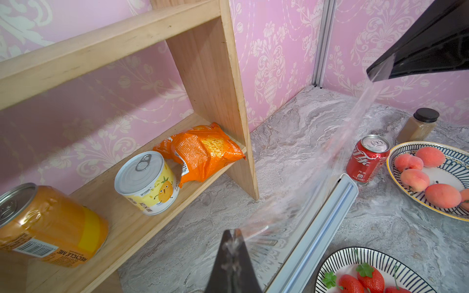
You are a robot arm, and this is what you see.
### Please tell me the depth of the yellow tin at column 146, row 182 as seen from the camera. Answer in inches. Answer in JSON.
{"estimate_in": 9.2}

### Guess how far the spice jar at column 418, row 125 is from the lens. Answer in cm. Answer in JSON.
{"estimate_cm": 43.6}

